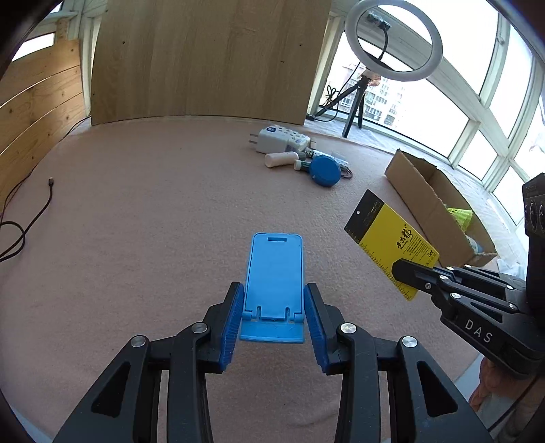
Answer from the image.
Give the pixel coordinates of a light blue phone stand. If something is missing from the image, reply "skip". (274, 273)
